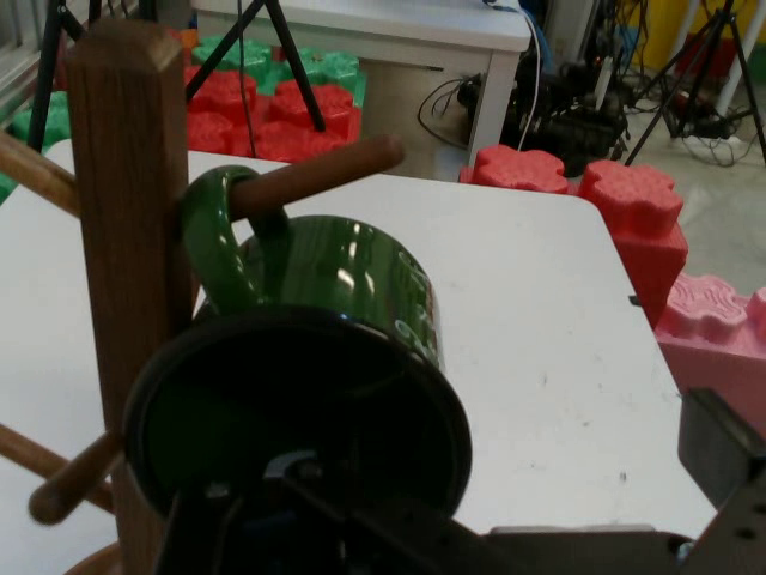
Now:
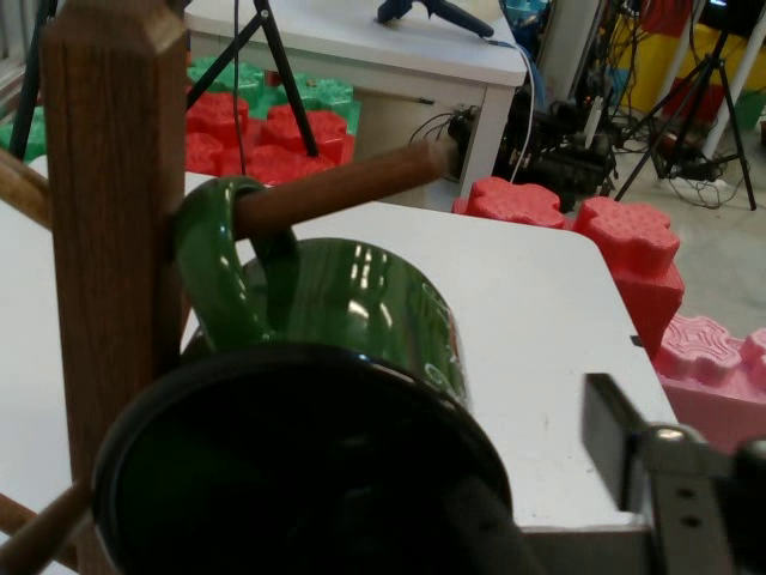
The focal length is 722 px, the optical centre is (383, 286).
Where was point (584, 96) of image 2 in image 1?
[594, 57]
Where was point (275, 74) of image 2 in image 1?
[281, 50]
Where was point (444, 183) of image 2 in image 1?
[454, 150]
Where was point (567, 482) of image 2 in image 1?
[564, 434]
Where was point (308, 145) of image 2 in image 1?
[315, 120]
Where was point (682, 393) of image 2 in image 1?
[687, 351]
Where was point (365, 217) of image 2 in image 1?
[371, 189]
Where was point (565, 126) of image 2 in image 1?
[574, 88]
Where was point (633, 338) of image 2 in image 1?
[631, 298]
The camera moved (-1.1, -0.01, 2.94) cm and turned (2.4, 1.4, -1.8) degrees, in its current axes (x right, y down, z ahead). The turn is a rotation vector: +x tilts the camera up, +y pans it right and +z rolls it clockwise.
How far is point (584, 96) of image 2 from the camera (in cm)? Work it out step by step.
Same point in image 1: (594, 57)
Lens distortion: small
Corrected for the turn = (594, 57) rotated by (-2.4, -1.4, 1.8) degrees = (579, 98)
Parallax in x = 579 - 584 = -5 px, too small to triangulate
Estimated depth ≈ 229.9 cm
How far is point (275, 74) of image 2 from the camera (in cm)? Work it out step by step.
Same point in image 1: (281, 50)
Lens distortion: small
Corrected for the turn = (281, 50) rotated by (-2.4, -1.4, 1.8) degrees = (271, 79)
Parallax in y = 79 - 74 = 5 px, too small to triangulate
Estimated depth ≈ 130.0 cm
